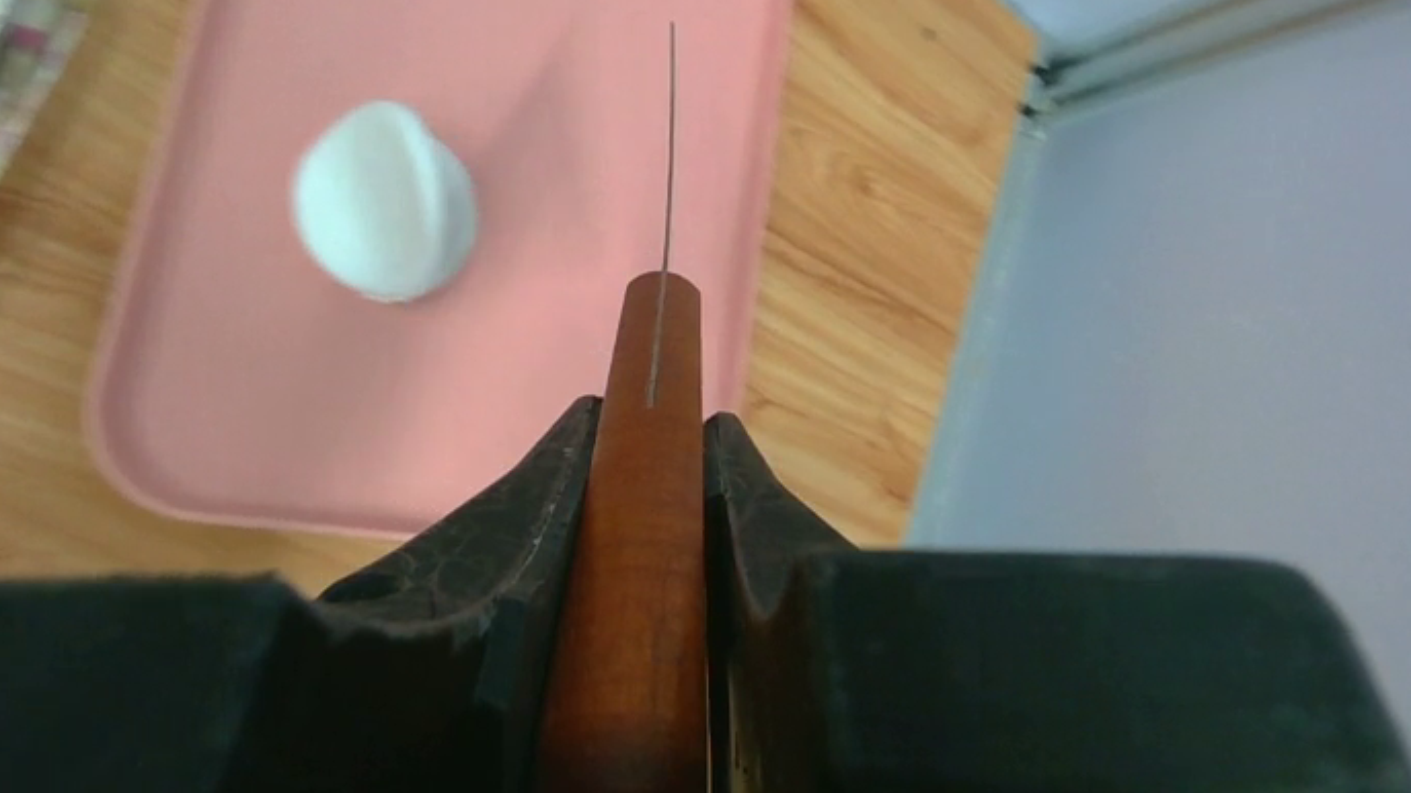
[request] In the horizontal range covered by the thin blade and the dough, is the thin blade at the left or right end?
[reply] right
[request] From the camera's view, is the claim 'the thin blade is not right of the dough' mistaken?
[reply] yes
